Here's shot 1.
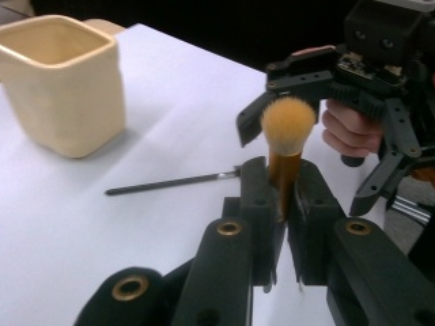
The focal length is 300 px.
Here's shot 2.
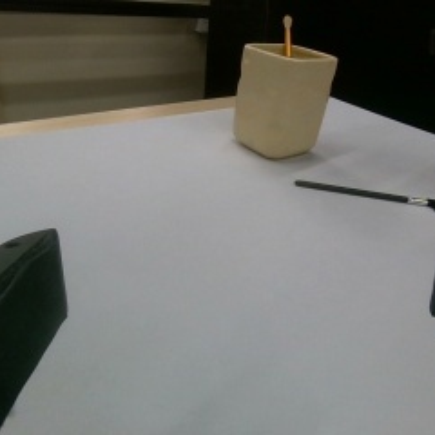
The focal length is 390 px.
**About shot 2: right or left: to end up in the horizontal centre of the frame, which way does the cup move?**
Left.

